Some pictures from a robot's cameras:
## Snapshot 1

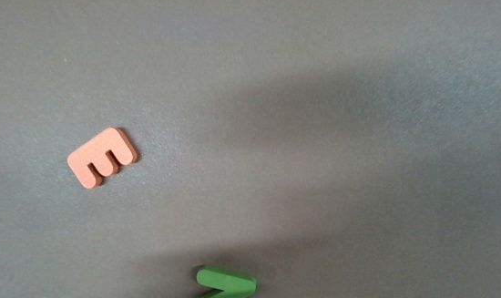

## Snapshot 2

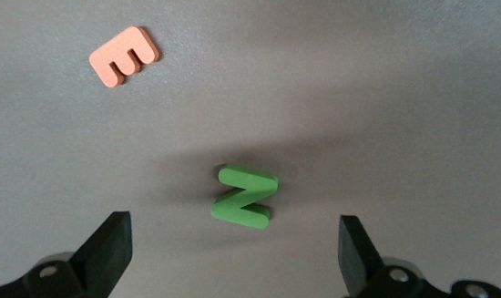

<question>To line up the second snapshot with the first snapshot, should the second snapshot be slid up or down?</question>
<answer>down</answer>
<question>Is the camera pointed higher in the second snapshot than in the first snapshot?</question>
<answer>no</answer>
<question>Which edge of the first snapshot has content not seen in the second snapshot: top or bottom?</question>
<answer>top</answer>
